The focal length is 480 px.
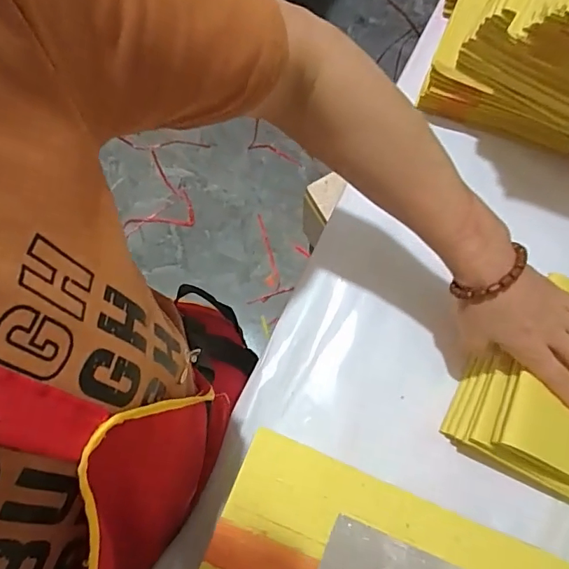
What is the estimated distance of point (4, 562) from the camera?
0.564 feet

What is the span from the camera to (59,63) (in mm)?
176

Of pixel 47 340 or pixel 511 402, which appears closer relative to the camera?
pixel 47 340

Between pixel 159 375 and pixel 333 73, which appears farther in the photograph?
pixel 333 73

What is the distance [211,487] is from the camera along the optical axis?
447 mm

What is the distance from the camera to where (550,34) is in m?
0.385

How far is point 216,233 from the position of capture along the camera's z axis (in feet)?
4.721

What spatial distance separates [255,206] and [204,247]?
0.663 feet

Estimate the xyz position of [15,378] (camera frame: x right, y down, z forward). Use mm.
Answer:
(-95, 33, 164)

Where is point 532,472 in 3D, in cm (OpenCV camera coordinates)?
(21.3, 16.3, 41.4)

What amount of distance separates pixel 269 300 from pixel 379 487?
109.4 centimetres

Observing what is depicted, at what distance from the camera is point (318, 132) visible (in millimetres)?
320

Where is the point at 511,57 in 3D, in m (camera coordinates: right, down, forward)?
(0.193, -0.192, 0.448)

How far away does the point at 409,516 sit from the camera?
1.021ft

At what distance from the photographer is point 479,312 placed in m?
0.376

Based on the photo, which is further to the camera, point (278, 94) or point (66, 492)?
point (278, 94)

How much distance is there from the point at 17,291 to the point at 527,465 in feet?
1.329

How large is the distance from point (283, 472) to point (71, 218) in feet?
0.707

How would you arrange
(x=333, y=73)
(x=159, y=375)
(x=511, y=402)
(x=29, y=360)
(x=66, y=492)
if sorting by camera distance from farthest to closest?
(x=511, y=402)
(x=333, y=73)
(x=159, y=375)
(x=66, y=492)
(x=29, y=360)

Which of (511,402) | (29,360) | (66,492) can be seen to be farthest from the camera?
(511,402)

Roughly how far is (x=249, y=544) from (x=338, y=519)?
0.060m

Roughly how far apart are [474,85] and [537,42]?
0.090 m

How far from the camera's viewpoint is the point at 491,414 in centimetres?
40.7
